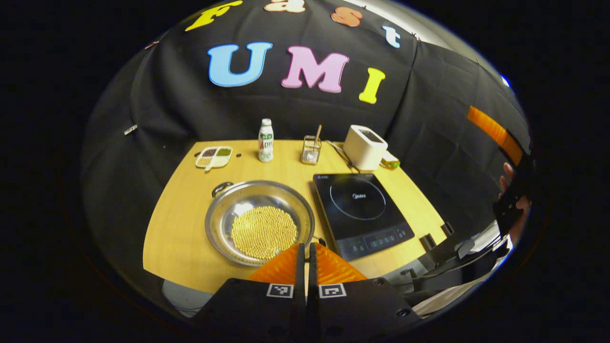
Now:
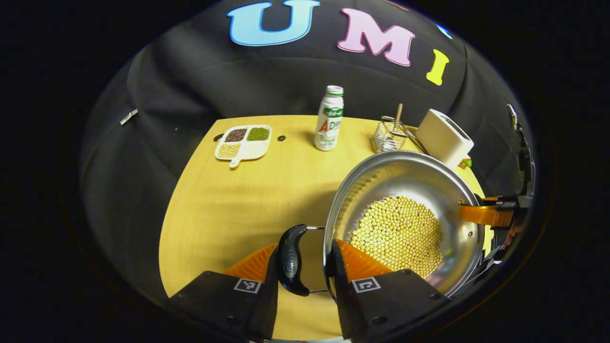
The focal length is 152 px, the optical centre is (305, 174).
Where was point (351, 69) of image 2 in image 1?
[291, 102]
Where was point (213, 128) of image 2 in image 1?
[194, 148]
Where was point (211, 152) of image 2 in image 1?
[192, 163]
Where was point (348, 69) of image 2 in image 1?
[288, 102]
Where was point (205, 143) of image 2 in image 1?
[187, 158]
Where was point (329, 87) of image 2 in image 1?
[263, 121]
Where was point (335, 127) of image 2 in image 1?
[268, 145]
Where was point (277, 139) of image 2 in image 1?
[236, 155]
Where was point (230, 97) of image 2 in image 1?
[206, 126]
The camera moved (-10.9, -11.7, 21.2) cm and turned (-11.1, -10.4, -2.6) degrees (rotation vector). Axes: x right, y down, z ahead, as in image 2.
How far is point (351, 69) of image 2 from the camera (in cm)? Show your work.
Same point in image 1: (291, 102)
Lens distortion: too large to triangulate
Depth ≈ 45.9 cm
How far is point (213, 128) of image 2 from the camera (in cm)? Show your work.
Same point in image 1: (194, 148)
Lens distortion: too large to triangulate
Depth ≈ 49.8 cm
